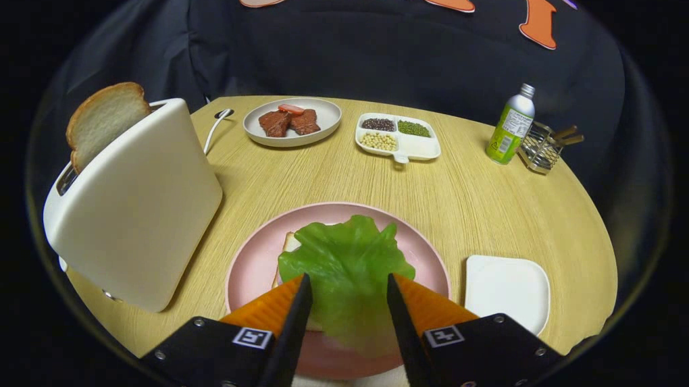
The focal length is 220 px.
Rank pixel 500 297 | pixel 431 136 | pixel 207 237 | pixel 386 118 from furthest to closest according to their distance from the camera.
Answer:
1. pixel 386 118
2. pixel 431 136
3. pixel 207 237
4. pixel 500 297

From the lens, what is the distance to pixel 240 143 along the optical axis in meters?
0.39

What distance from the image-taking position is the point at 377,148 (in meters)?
0.36

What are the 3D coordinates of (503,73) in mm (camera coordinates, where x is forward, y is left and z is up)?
(439, -480, 412)

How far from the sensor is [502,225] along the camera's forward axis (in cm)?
25.4

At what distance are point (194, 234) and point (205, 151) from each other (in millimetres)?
228

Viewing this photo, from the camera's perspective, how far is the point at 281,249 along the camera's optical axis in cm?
20.9

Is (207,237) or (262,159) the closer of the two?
(207,237)

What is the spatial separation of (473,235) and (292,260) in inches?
8.66

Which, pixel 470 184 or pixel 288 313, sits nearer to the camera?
pixel 288 313

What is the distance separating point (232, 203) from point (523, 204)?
0.46 meters

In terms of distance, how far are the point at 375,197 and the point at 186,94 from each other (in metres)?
0.89

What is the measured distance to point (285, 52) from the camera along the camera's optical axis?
57.6 centimetres

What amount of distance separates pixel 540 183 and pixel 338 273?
1.530 ft

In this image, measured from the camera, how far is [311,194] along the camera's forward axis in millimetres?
293

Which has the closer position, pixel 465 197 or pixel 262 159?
pixel 465 197

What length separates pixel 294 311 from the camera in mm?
98

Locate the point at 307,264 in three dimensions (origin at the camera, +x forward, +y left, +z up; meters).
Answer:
(0.161, 0.028, -0.063)

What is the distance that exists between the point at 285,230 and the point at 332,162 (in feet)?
0.56

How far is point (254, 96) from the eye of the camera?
1.934 feet

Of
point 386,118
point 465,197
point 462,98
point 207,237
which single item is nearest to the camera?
point 207,237

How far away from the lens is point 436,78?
0.53m

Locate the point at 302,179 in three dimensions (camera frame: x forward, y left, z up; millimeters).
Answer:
(315, 60, 23)
